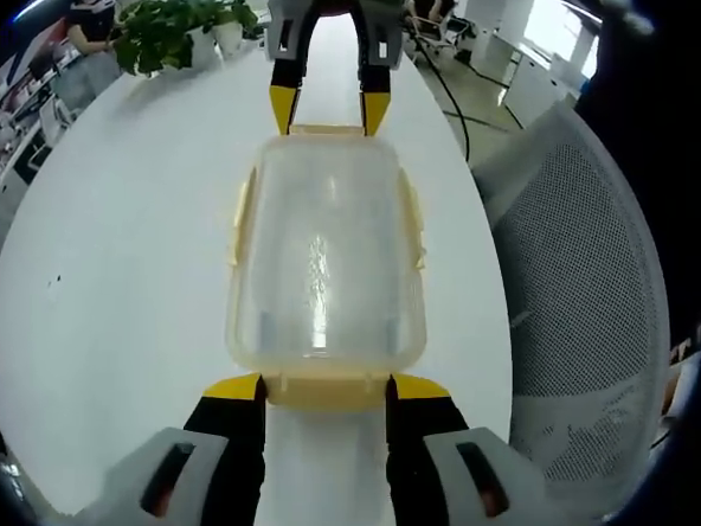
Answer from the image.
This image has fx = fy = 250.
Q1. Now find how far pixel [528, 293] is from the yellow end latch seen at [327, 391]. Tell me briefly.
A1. About 25.4cm.

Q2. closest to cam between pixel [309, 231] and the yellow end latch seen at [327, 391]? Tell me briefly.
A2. Going with the yellow end latch seen at [327, 391].

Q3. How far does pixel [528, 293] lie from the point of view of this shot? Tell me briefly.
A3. It's 23.7cm away.

